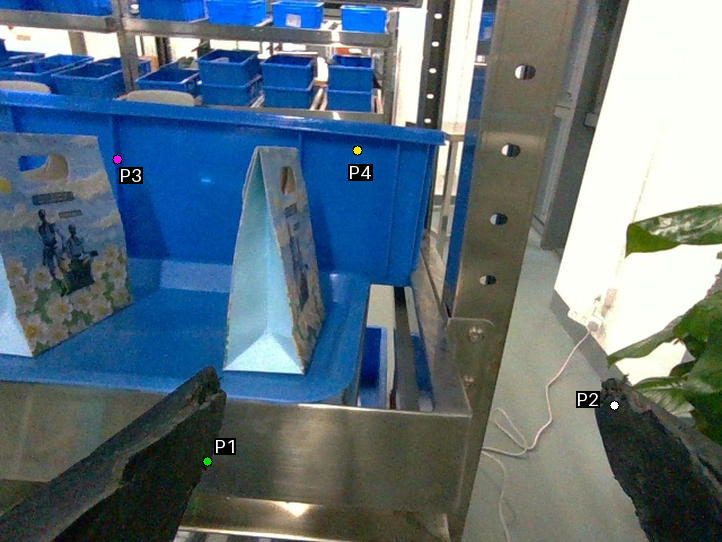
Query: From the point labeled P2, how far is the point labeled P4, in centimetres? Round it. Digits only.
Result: 39
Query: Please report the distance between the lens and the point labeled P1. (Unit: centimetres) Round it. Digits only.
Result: 9
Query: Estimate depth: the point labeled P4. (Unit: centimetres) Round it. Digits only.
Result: 45
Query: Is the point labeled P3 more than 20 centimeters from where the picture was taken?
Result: Yes.
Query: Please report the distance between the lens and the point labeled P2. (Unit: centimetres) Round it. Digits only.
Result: 9
